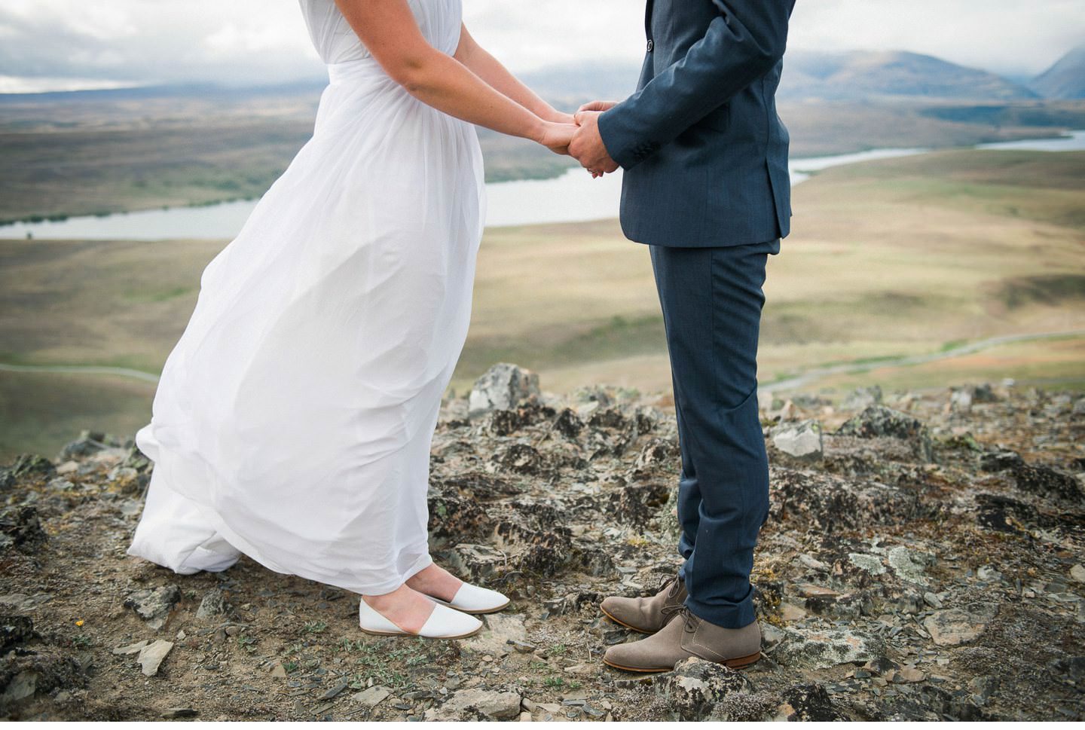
Estimate depth: the navy dress trouser.
Answer: ~182 cm
Estimate depth: the white flat shoe located at (429,629).
Answer: ~206 cm
Estimate depth: the tan suede shoe located at (688,646).
Answer: ~192 cm
Estimate depth: the point at (337,146).
Answer: ~194 cm
Estimate depth: the point at (340,365).
Answer: ~193 cm
Estimate depth: the point at (604,135).
Answer: ~181 cm
The point at (320,268) closer than 400 cm to the lens?
Answer: yes
